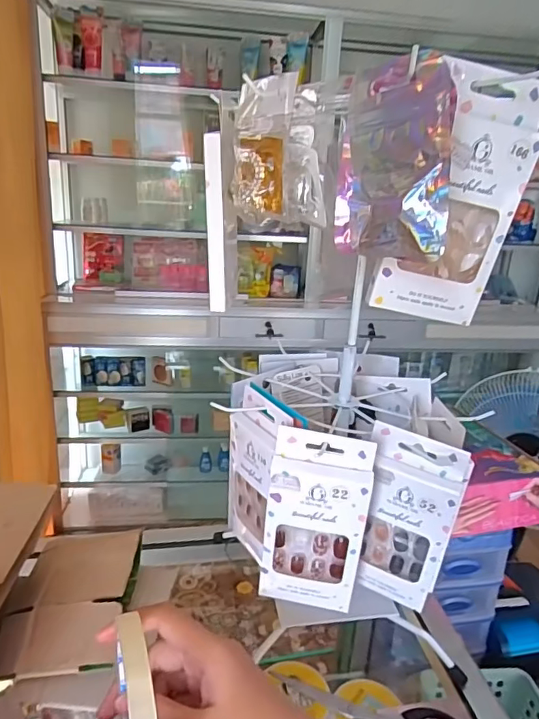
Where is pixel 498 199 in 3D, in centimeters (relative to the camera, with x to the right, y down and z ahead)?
(13.5, -9.4, 30.4)

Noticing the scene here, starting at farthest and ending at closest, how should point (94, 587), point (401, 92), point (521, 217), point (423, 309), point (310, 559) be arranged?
point (521, 217), point (94, 587), point (310, 559), point (423, 309), point (401, 92)

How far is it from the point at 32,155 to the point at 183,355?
2.578ft

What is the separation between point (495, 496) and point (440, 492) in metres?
0.27

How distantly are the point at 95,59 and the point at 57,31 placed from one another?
0.407ft

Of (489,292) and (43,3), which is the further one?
(489,292)

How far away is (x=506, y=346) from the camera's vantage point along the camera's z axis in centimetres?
206.4

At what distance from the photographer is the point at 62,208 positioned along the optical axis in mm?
1967

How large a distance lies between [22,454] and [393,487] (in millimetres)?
1400

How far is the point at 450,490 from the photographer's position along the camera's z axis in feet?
1.14

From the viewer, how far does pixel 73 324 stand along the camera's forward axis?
180.7 cm

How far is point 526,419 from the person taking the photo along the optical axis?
1289 mm

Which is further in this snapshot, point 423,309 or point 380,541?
point 380,541

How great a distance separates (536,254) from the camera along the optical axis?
210.9 cm

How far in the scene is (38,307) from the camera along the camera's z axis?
1538 millimetres

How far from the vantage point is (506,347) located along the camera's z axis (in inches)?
81.42

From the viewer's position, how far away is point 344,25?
66.51 inches

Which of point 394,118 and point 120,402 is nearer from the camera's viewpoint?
point 394,118

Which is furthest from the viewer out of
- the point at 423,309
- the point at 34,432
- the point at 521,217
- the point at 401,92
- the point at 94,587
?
the point at 521,217

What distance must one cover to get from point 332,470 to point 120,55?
5.756 ft

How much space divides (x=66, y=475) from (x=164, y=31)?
5.545 ft

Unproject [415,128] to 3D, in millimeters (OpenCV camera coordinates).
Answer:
(71, -112, 249)

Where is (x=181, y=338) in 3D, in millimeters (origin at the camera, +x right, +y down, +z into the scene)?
(-317, -74, 1845)
